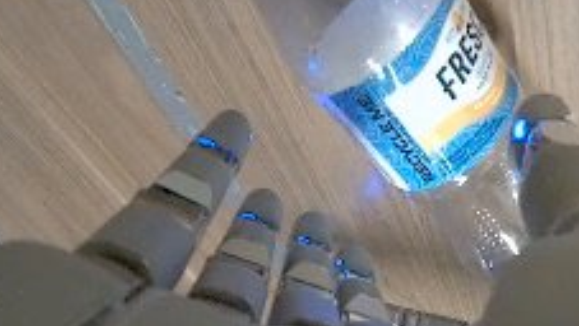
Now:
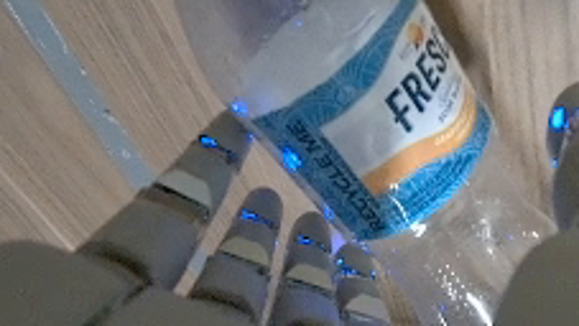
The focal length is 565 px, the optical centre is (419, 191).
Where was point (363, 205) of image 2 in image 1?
[417, 160]
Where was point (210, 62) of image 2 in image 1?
[293, 51]
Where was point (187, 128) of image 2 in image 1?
[247, 104]
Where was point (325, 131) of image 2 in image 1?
[387, 102]
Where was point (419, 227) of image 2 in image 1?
[461, 178]
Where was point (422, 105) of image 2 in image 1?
[464, 78]
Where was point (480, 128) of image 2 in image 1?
[510, 93]
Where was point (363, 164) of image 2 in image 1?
[418, 127]
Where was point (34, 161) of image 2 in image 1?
[108, 141]
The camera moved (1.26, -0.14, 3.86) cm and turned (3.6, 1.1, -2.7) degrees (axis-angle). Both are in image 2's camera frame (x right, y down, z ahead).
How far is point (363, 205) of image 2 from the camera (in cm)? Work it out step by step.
In image 1: (417, 160)
Lens distortion: small
Corrected for the turn = (417, 160) rotated by (-3.6, -1.1, 2.7) degrees = (407, 195)
Parallax in x = 407 − 363 = 44 px
Pixels from centre = 407 − 419 = -12 px
Depth = (focal length × move right − pixels from centre × move ahead) / parallax = (565 × 1.26 − (-12) × 3.86) / 44 = (711.9 − (-46.32)) / 44 = 758.22 / 44 = 17.2 cm
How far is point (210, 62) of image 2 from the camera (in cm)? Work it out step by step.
In image 1: (293, 51)
Lens distortion: small, but non-square pixels can throw off triangulation
Estimated depth ≈ 15.4 cm
